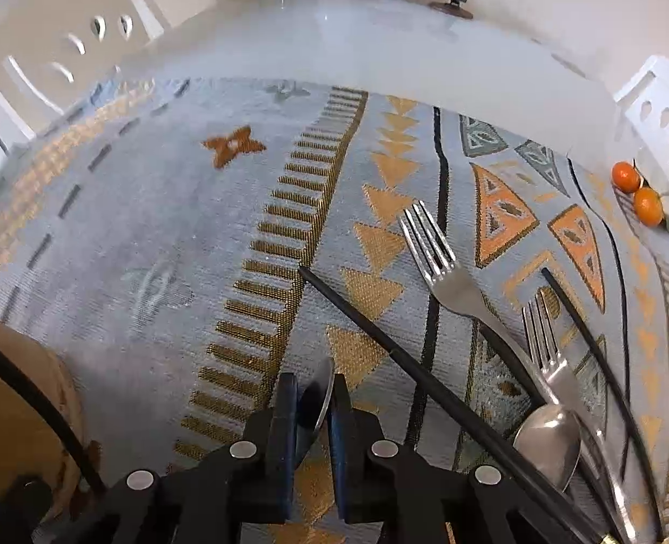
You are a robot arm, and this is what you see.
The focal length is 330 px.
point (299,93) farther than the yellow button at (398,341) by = Not in frame.
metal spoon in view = Yep.
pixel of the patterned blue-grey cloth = (139,219)
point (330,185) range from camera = 17.4 cm.
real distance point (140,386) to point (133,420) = 1.5 cm.
